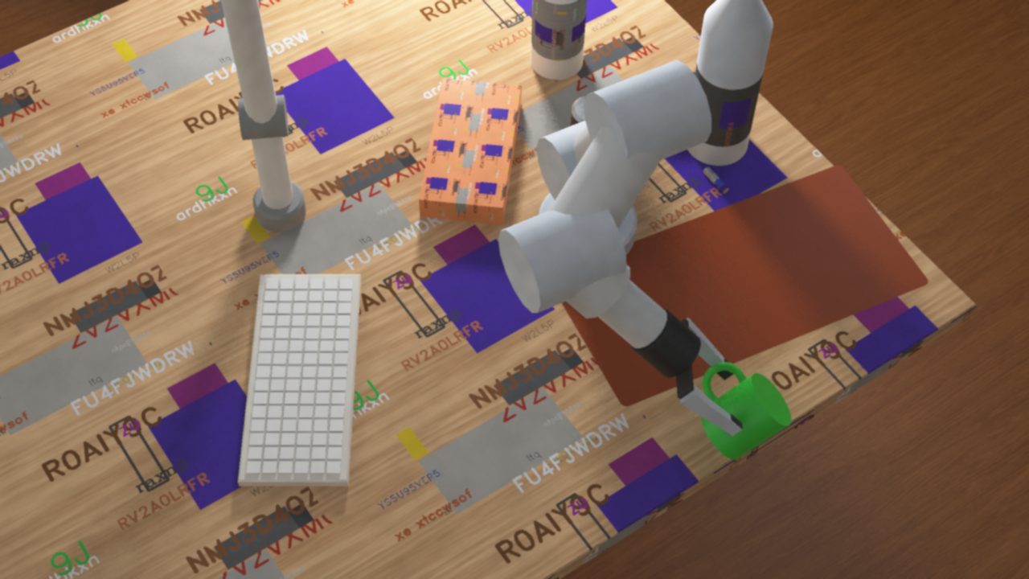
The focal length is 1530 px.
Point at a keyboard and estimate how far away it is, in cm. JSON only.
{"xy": [301, 382], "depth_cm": 189.0}
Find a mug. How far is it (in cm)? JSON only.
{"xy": [748, 408], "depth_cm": 176.4}
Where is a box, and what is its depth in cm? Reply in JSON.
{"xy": [471, 152], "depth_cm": 207.3}
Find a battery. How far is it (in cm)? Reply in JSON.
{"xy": [715, 180], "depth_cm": 208.6}
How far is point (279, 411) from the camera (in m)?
1.863
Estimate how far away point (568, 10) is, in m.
2.088
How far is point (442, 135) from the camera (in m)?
2.090
